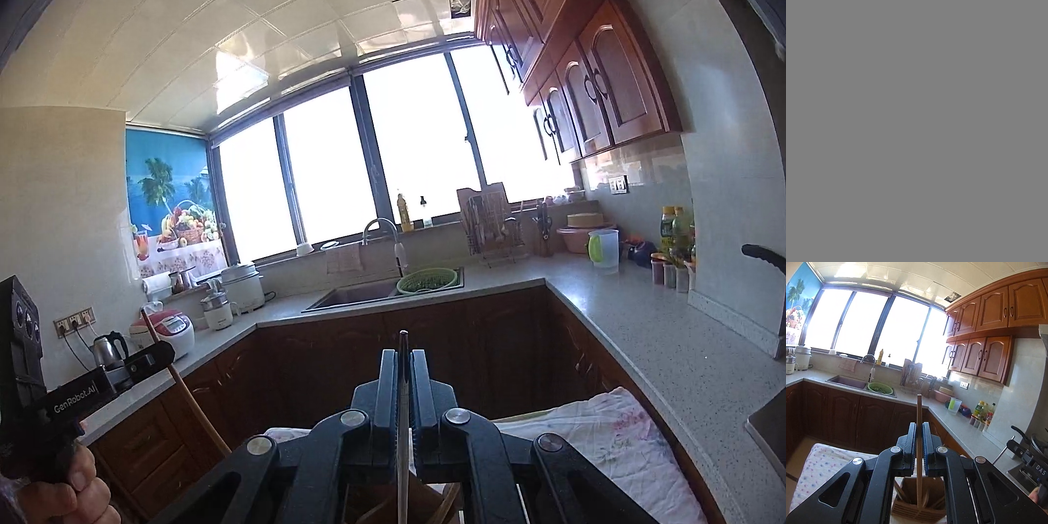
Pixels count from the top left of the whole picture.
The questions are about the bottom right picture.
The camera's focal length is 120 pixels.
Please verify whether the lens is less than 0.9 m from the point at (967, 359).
Nope.
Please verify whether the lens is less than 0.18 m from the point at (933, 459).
Yep.
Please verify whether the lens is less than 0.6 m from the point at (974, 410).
Nope.
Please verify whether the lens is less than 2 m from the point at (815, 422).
Yep.
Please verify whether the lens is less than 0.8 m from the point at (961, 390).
Nope.
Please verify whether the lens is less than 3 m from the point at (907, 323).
Yep.
